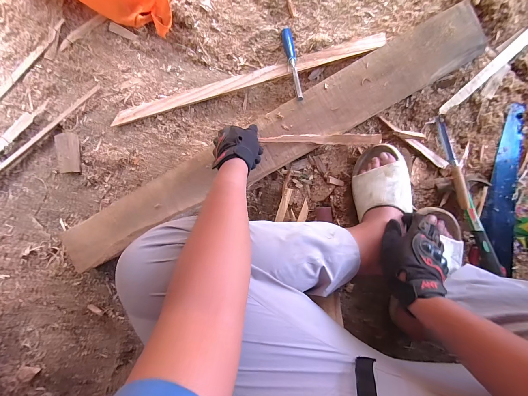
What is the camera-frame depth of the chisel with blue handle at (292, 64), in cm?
58.8
